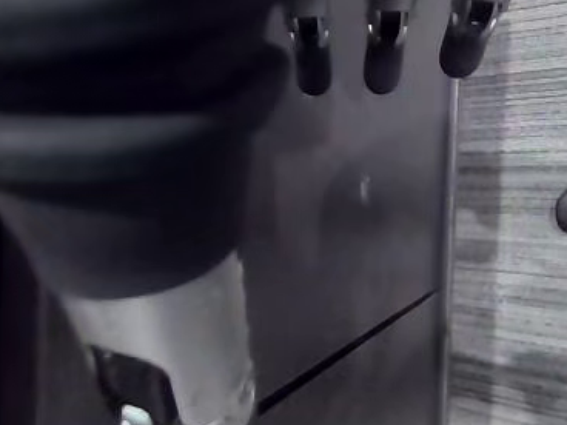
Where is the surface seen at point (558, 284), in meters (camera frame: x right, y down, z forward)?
(0.331, 0.086, 0.540)

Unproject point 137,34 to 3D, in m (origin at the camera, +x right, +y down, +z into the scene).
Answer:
(-0.013, -0.017, 0.043)

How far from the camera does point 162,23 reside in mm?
44

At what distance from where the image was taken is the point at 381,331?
27.4cm

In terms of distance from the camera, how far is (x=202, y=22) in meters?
0.046

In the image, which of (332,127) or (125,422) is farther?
(332,127)

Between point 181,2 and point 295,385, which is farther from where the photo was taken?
point 295,385

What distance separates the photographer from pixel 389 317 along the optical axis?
0.932ft

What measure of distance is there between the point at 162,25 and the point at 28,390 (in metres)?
0.070

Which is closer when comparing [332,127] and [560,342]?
[332,127]

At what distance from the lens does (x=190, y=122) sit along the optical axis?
4.9cm

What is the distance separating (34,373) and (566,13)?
64.8cm

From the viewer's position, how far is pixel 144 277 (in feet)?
0.169

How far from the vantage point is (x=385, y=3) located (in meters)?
0.140

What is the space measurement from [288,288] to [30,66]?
0.496 feet

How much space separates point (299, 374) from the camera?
19.3 centimetres

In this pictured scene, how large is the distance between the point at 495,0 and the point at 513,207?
49.4 centimetres

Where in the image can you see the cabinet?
(355,231)
